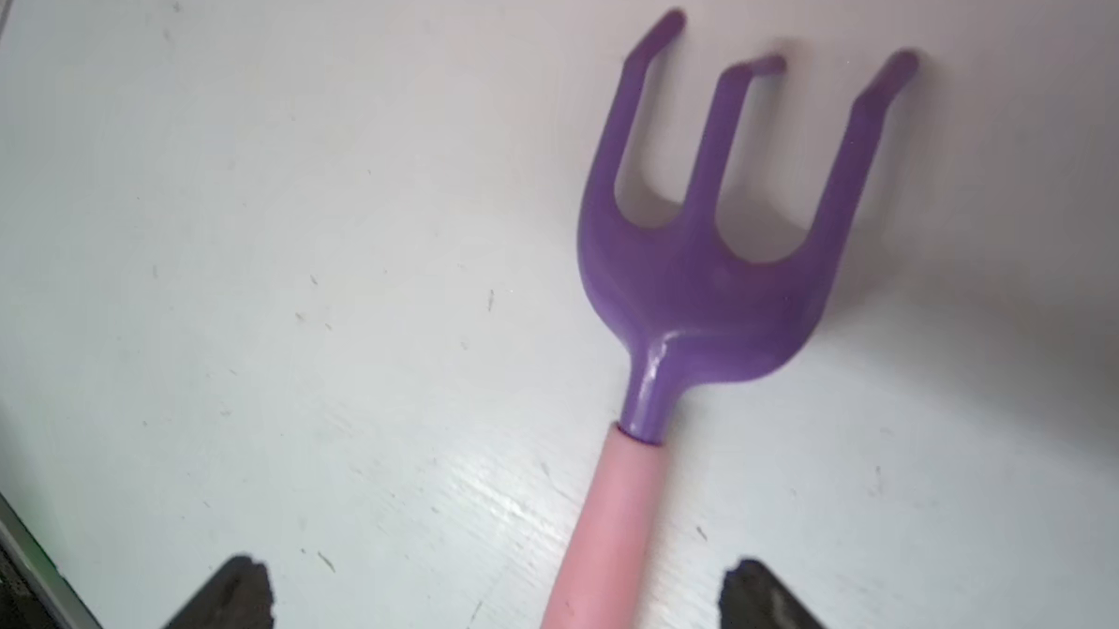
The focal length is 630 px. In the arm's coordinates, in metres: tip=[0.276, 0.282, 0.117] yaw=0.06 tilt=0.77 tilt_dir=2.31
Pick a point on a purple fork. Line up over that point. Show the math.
Purple fork: at (709, 317)
Spot straight below the gripper: (658, 468)
Error right in the picture ≈ 0.015 m
Error up in the picture ≈ 0.038 m
Picture right, in the arm's axes = (cos(yaw), sin(yaw)) = (cos(0.06), sin(0.06)) = (0.998, 0.060)
Picture up, in the arm's axes = (-sin(yaw), cos(yaw)) = (-0.060, 0.998)
Move = error right × picture right + error up × picture up = 0.015 × (0.998, 0.060) + 0.038 × (-0.060, 0.998) = (0.013, 0.039) m
Target = tip + move = (0.276, 0.282) + (0.013, 0.039) = (0.289, 0.321) m
Distance to move = √(0.013² + 0.039²) = 0.041 m
Lined up before the move (within 0.02 m)? 0.041 ≥ 0.02, so no
